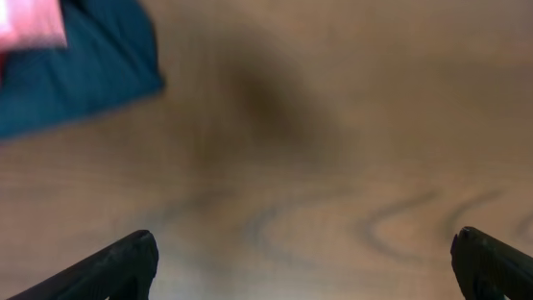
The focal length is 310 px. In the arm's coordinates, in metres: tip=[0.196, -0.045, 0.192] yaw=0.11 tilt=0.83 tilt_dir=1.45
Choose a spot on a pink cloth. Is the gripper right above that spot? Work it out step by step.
Pink cloth: at (29, 15)
Spot straight below the gripper: (247, 246)
Offset right in the image ≈ -0.161 m
Offset up in the image ≈ 0.140 m
Image right, in the arm's axes = (cos(yaw), sin(yaw)) = (cos(0.11), sin(0.11)) = (0.994, 0.110)
Image up, in the arm's axes = (-sin(yaw), cos(yaw)) = (-0.110, 0.994)
Move = offset right × image right + offset up × image up = -0.161 × (0.994, 0.110) + 0.140 × (-0.110, 0.994) = (-0.175, 0.121) m
Target = tip + move = (0.196, -0.045) + (-0.175, 0.121) = (0.021, 0.076) m
Distance to move = √((-0.175)² + 0.121²) = 0.213 m
Lined up (within 0.02 m)? 0.213 ≥ 0.02, so no
